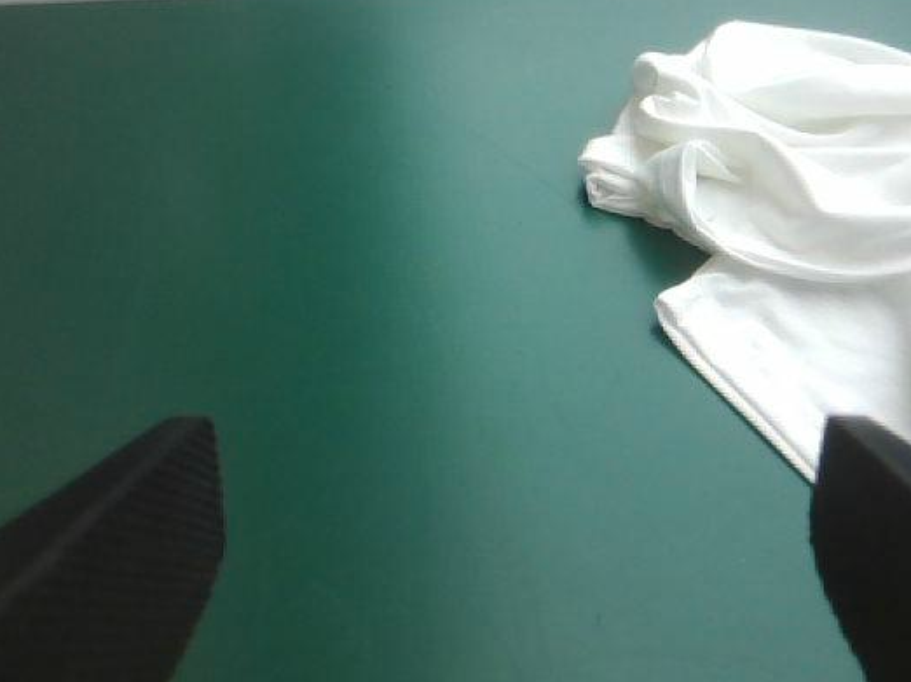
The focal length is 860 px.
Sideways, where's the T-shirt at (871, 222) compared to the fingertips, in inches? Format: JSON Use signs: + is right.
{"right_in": 6.7}
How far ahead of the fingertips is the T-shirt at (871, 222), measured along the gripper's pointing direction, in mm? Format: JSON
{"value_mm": 286}
